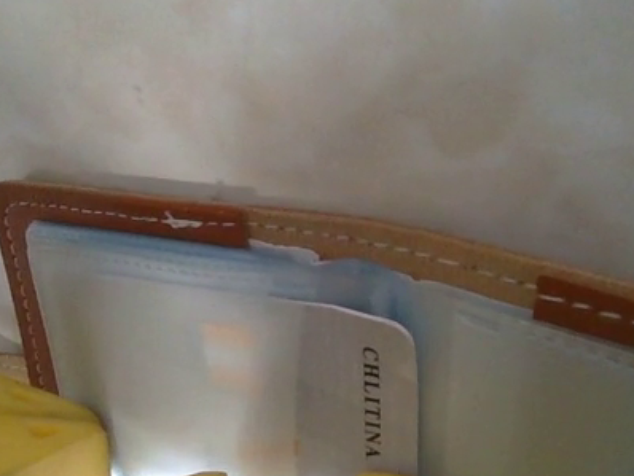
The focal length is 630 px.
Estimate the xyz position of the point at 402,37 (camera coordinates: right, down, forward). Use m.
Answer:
(0.010, -0.024, 0.077)

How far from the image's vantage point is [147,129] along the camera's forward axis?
0.327ft

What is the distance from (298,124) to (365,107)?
0.010 m

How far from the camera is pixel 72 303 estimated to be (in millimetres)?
110

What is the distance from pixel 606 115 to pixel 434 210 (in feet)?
0.075

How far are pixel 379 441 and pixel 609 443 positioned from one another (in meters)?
0.029

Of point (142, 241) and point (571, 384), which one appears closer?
point (571, 384)

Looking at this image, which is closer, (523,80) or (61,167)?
(523,80)

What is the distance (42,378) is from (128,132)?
2.29 inches

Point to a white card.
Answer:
(363, 386)

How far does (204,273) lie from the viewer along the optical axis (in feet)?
0.310

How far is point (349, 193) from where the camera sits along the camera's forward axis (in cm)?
8.7

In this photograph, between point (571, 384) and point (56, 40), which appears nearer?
point (571, 384)

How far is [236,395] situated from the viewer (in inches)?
3.85

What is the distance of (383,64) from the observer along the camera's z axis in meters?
0.079

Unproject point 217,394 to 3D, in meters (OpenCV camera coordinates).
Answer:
(-0.016, 0.025, 0.100)

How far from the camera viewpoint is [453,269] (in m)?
0.078

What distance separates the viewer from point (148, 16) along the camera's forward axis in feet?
0.303
